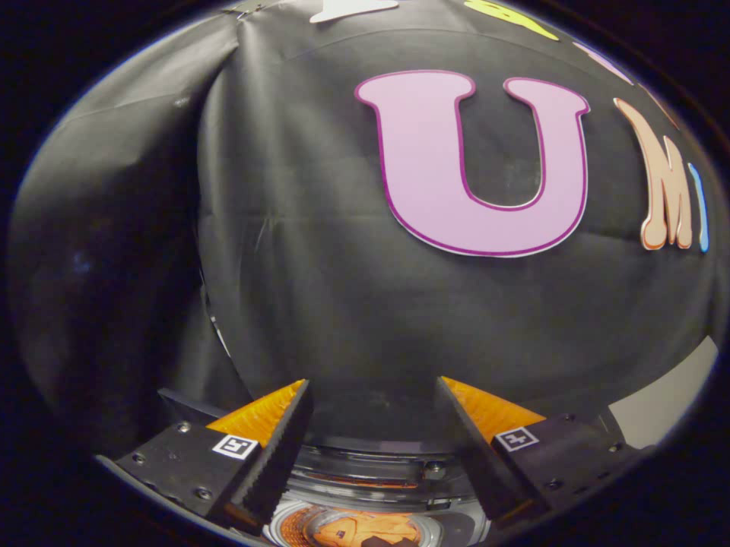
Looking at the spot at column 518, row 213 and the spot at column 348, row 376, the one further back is the spot at column 348, row 376.
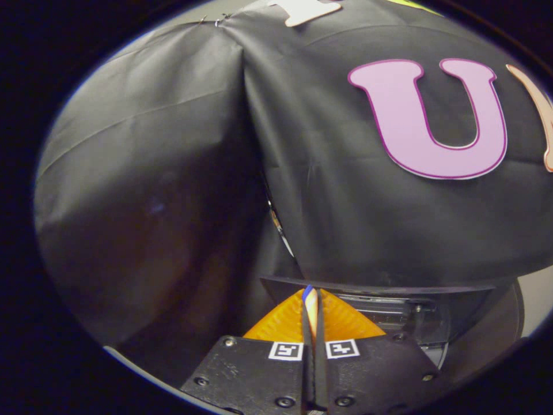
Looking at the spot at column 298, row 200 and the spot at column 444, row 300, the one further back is the spot at column 298, row 200.
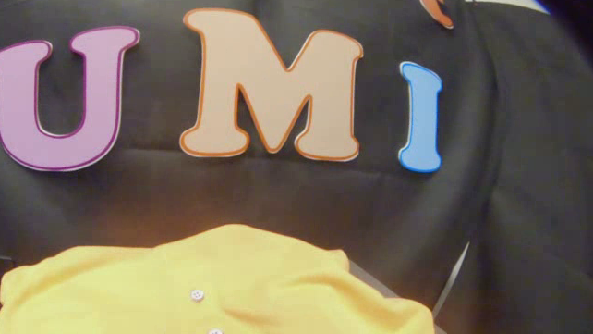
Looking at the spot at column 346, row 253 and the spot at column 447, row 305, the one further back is the spot at column 447, row 305.
